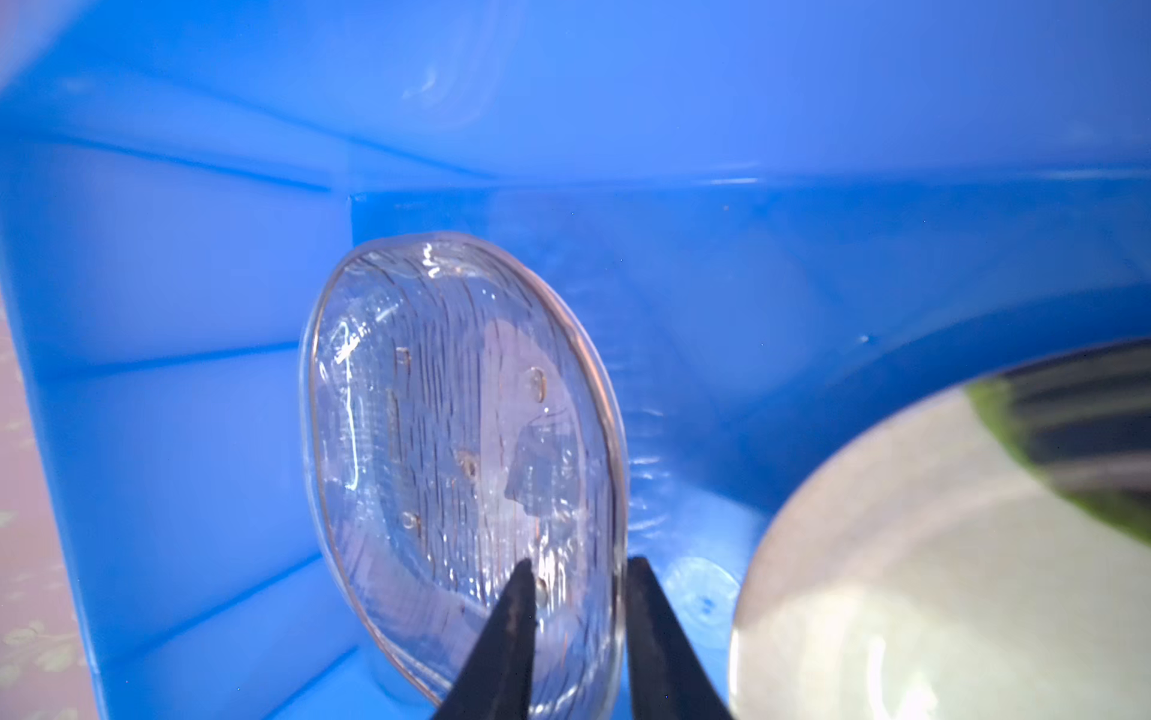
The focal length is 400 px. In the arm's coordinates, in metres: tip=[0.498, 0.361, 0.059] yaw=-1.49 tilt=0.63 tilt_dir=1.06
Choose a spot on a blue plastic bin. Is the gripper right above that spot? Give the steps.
Blue plastic bin: pixel (825, 203)
Spot straight below the gripper: (604, 553)
Gap right in the picture ≈ 0.044 m
Gap up in the picture ≈ 0.082 m
Picture right, in the arm's axes = (cos(yaw), sin(yaw)) = (cos(-1.49), sin(-1.49)) = (0.081, -0.997)
Picture up, in the arm's axes = (-sin(yaw), cos(yaw)) = (0.997, 0.081)
Move = gap right * picture right + gap up * picture up = 0.044 * (0.081, -0.997) + 0.082 * (0.997, 0.081) = (0.085, -0.037) m
Target = tip + move = (0.498, 0.361) + (0.085, -0.037) = (0.583, 0.324) m
Length of the move = sqrt(0.085^2 + (-0.037)^2) = 0.093 m
Lined up (within 0.02 m)? 0.093 >= 0.02, so no
